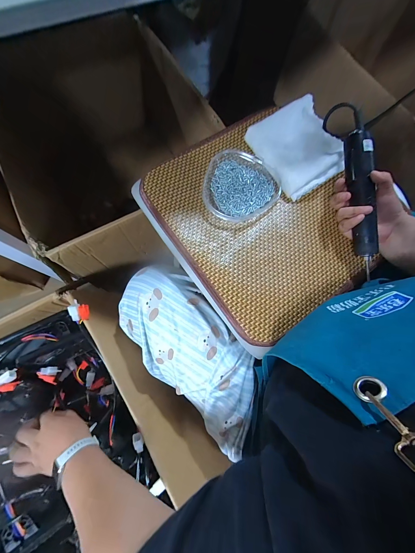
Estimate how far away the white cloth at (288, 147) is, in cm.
42.6
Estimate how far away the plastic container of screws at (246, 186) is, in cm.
42.2
